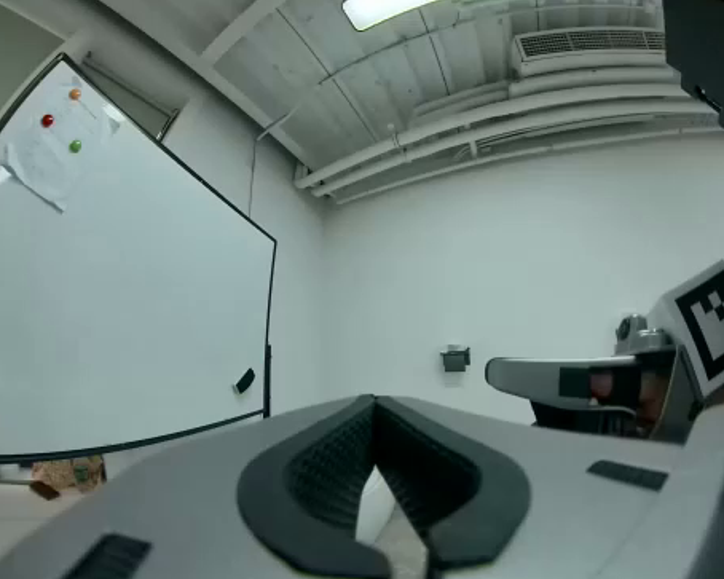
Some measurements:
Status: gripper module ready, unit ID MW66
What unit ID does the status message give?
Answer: The unit ID is MW66.
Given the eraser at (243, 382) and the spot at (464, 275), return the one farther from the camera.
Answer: The spot at (464, 275).
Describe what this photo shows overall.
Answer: The view looks up from a gripper with dark, textured fingers into a plain room with pale walls. A large whiteboard with paper pinned near its top stands on the left, and pipes, a vent and a bright light run along the ceiling. Part of another device with a black-and-white marker is visible on the right.
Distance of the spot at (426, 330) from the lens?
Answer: 1.69 m.
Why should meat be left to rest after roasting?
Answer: Resting lets the juices settle back through the meat, so less runs out when it is cut.
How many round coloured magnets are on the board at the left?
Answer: There are three round magnets on the board.
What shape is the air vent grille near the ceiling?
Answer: A long rectangle
